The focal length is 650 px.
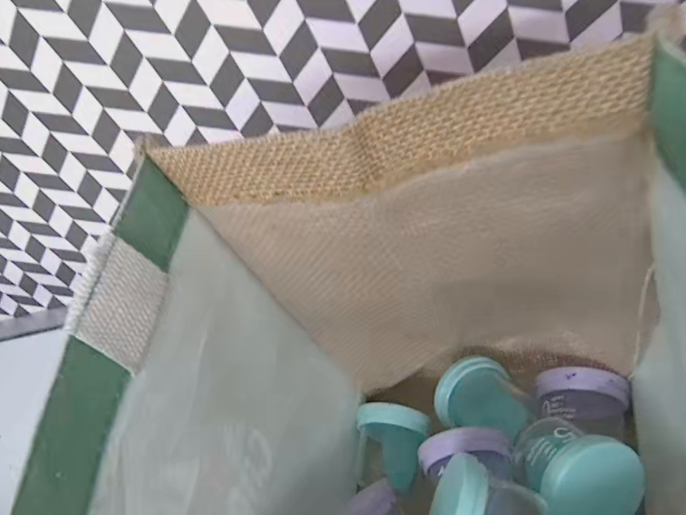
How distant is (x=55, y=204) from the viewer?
45.7 centimetres

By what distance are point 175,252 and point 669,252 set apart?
16.7 centimetres

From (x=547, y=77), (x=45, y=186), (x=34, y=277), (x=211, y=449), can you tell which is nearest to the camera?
(x=547, y=77)

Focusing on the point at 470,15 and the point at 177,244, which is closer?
the point at 177,244

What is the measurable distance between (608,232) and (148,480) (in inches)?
7.51

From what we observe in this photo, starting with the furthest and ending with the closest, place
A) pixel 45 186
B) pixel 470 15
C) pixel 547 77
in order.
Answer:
1. pixel 45 186
2. pixel 470 15
3. pixel 547 77

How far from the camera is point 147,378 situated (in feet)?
0.735

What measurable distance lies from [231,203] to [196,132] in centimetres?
17.0

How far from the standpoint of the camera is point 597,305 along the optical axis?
33.0cm

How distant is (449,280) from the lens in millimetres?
309

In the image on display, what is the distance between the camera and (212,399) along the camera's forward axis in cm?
25.9

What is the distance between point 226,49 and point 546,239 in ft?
0.598

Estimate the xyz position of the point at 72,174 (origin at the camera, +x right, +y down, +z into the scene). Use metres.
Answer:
(-0.189, -0.055, 0.430)

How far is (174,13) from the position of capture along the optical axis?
0.328 meters

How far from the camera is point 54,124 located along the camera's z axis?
1.275 feet

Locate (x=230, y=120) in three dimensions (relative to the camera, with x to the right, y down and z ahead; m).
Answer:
(-0.069, -0.078, 0.392)

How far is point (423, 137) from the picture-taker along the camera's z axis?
22.9cm

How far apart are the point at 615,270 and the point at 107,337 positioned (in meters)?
0.207

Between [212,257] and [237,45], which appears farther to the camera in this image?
[237,45]

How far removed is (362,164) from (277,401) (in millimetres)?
127

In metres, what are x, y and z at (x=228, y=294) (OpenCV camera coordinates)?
(-0.049, 0.014, 0.272)

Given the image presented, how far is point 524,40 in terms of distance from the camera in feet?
1.194

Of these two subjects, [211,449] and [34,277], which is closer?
[211,449]
